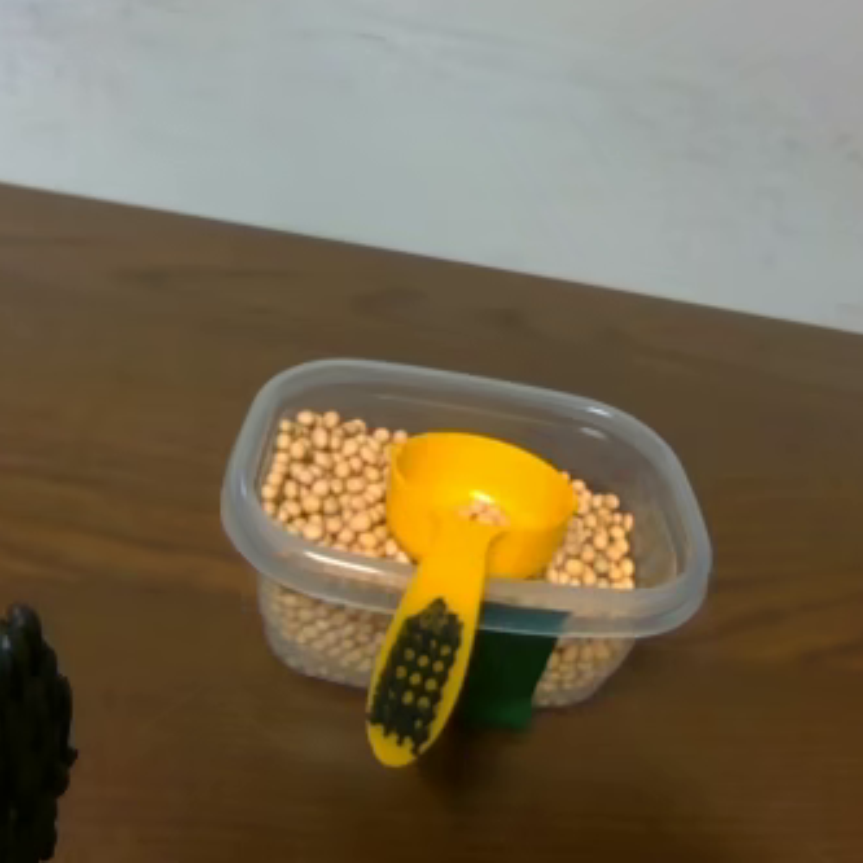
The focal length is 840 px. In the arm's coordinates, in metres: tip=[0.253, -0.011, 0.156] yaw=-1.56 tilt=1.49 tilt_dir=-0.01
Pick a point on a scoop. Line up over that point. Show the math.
Scoop: at (460, 472)
Where the gripper would land: below the image
Error right in the image ~ 0.018 m
Error up in the image ~ 0.191 m
Image right, in the arm's axes = (cos(yaw), sin(yaw)) = (cos(-1.56), sin(-1.56)) = (0.011, -1.000)
Image up, in the arm's axes = (-sin(yaw), cos(yaw)) = (1.000, 0.011)
Move = error right * image right + error up * image up = 0.018 * (0.011, -1.000) + 0.191 * (1.000, 0.011) = (0.191, -0.016) m
New position = tip + move = (0.253, -0.011) + (0.191, -0.016) = (0.444, -0.027) m
Distance to move = sqrt(0.191**2 + (-0.016)**2) = 0.192 m
Lined up to begin with (within 0.02 m)? 0.192 >= 0.02, so no
